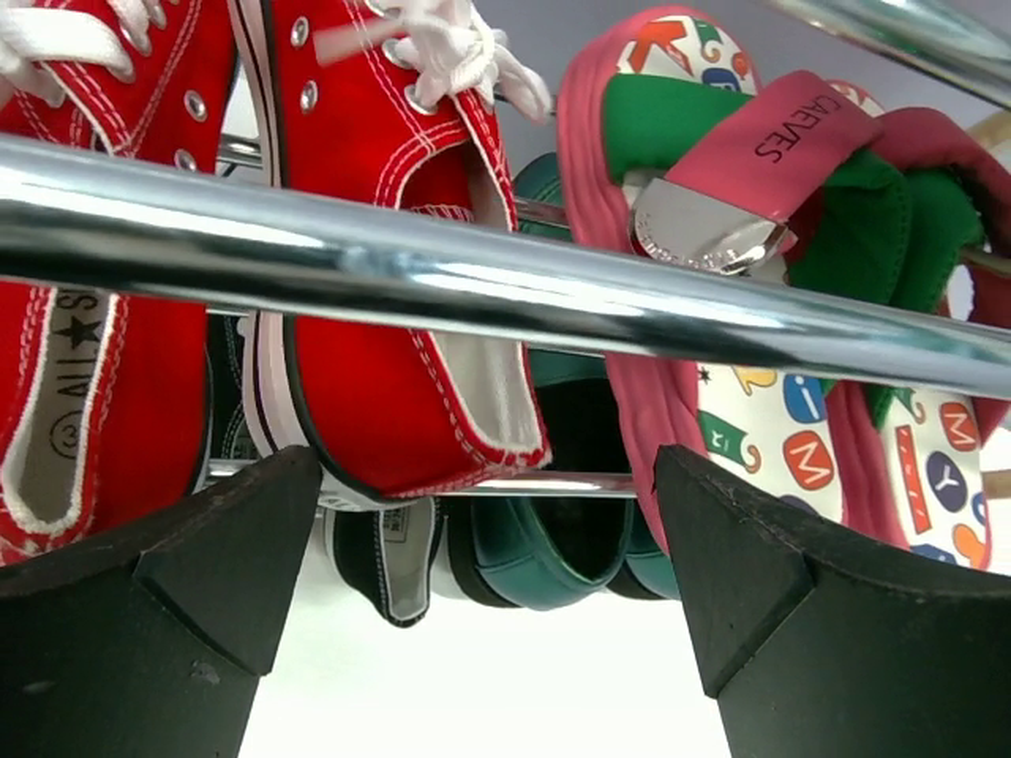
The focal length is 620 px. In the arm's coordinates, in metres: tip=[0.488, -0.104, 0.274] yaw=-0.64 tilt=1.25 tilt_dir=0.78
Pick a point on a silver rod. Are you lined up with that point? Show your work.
Silver rod: at (89, 220)
Spot straight below the gripper: (485, 455)
Error right in the image ~ -0.067 m
Error up in the image ~ -0.006 m (as if seen from straight overhead; perspective puts the point's pixel above the landing spot)
Image right, in the arm's axes = (cos(yaw), sin(yaw)) = (cos(-0.64), sin(-0.64)) = (0.802, -0.597)
Image up, in the arm's axes = (-sin(yaw), cos(yaw)) = (0.597, 0.802)
Move = error right * image right + error up * image up = -0.067 * (0.802, -0.597) + (-0.006) * (0.597, 0.802) = (-0.057, 0.035) m
Target = tip + move = (0.488, -0.104) + (-0.057, 0.035) = (0.431, -0.069) m
Distance to move = sqrt((-0.057)**2 + 0.035**2) = 0.067 m
Lined up (within 0.02 m)? 0.067 >= 0.02, so no
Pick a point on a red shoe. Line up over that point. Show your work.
Red shoe: at (103, 433)
Spot straight below the gripper: (485, 455)
Error right in the image ~ -0.080 m
Error up in the image ~ -0.002 m
Image right, in the arm's axes = (cos(yaw), sin(yaw)) = (cos(-0.64), sin(-0.64)) = (0.802, -0.597)
Image up, in the arm's axes = (-sin(yaw), cos(yaw)) = (0.597, 0.802)
Move = error right * image right + error up * image up = -0.080 * (0.802, -0.597) + (-0.002) * (0.597, 0.802) = (-0.065, 0.046) m
Target = tip + move = (0.488, -0.104) + (-0.065, 0.046) = (0.423, -0.058) m
Distance to move = sqrt((-0.065)**2 + 0.046**2) = 0.080 m
Lined up before the move (within 0.02 m)? 0.080 >= 0.02, so no
